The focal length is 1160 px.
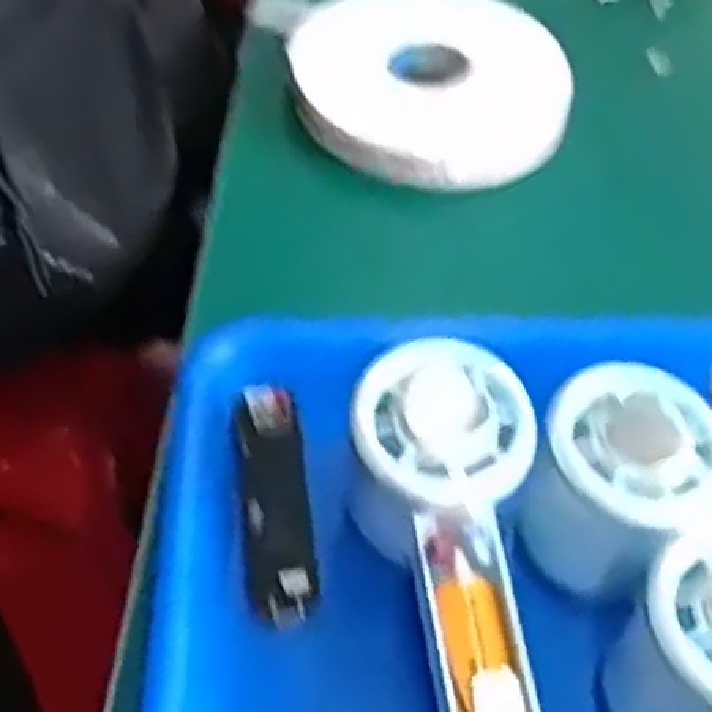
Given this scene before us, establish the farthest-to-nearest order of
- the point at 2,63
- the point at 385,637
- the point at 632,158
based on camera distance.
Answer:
the point at 632,158 → the point at 2,63 → the point at 385,637

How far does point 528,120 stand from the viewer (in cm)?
55.3

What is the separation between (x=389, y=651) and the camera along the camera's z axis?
37.8cm

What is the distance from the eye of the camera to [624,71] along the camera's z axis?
2.203 ft

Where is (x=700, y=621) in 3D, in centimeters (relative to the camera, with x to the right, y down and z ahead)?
(9.5, 7.3, 31.5)

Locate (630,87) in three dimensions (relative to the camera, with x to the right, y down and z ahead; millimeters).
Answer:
(161, -157, 673)

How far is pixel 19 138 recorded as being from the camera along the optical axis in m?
0.494

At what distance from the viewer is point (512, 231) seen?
0.710 meters

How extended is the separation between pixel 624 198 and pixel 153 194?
0.305 metres

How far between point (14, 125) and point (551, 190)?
33.3 centimetres

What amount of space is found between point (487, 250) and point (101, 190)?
11.00 inches

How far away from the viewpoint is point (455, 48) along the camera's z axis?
58.1 centimetres

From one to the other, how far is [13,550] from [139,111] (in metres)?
0.309

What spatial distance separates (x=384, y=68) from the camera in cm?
56.8

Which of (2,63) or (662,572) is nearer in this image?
(662,572)

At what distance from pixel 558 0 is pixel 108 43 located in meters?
0.287

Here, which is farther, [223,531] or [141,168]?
[141,168]

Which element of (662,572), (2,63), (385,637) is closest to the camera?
(662,572)

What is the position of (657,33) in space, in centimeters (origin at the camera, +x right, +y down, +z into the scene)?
(17.3, -18.5, 66.0)

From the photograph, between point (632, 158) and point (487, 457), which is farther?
point (632, 158)

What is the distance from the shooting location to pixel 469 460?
356 millimetres

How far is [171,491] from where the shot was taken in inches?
15.33

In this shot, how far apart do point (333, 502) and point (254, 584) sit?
0.140 ft
